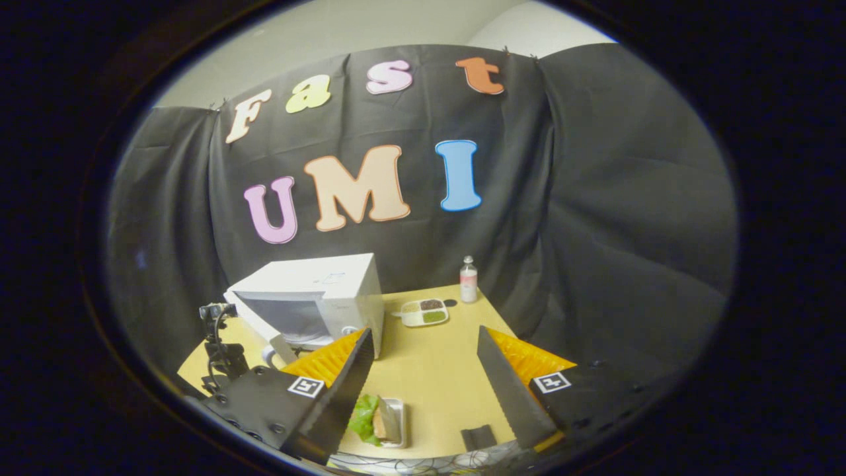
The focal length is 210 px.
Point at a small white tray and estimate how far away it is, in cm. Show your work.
Position in the image: (412, 316)
Edge pixels: (396, 316), (446, 310)
Apparent size = √((446 - 396)² + (316 - 310)²) = 50 px
True size ≈ 17.8 cm
Distance from the camera = focal length × true size / apparent size = 210 × 17.8 / 50 = 74.8 cm
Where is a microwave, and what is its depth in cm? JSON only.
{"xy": [309, 291], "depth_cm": 43.5}
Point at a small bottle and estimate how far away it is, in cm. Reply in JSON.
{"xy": [468, 273], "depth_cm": 70.8}
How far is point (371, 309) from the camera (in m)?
0.548
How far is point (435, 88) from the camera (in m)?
0.604
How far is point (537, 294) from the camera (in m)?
0.886
